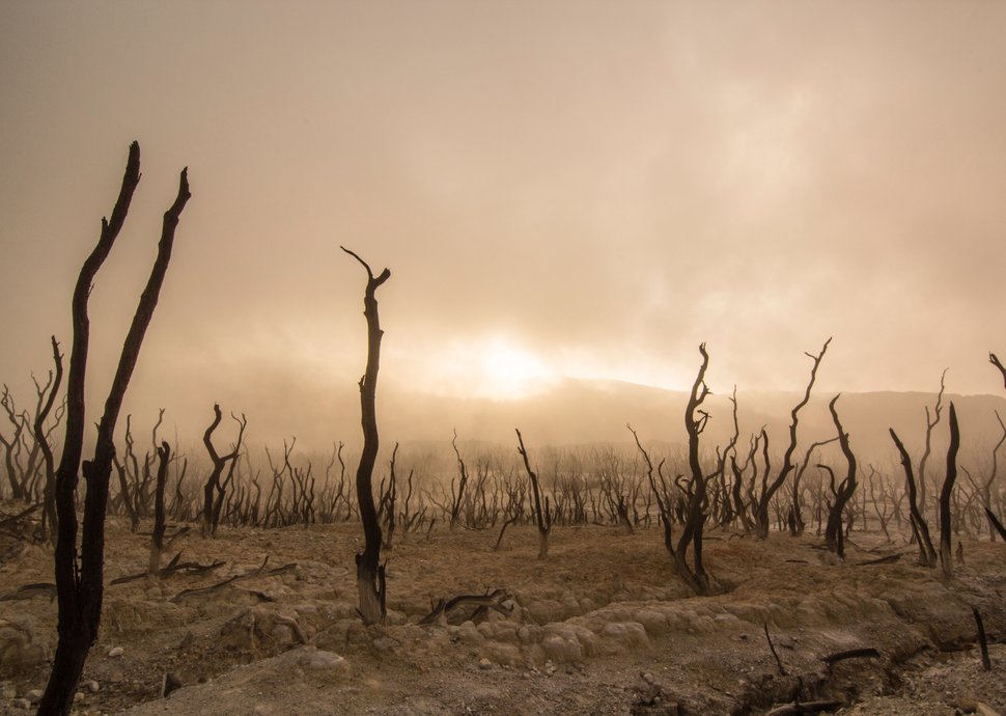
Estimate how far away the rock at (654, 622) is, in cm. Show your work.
Edge pixels: (641, 609), (665, 632)
Real span ≈ 35.8 cm
Span in the image = √((665 - 641)² + (632 - 609)²) = 33 px
Focal length ≈ 520 px
Distance = focal length × real span / span in the image = 520 × 35.8 / 33 = 564.1 cm
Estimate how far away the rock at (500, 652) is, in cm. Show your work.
Edge pixels: (482, 651), (522, 657)
Real span ≈ 38.5 cm
Span in the image = √((522 - 482)² + (657 - 651)²) = 40 px
Distance = focal length × real span / span in the image = 520 × 38.5 / 40 = 500.5 cm
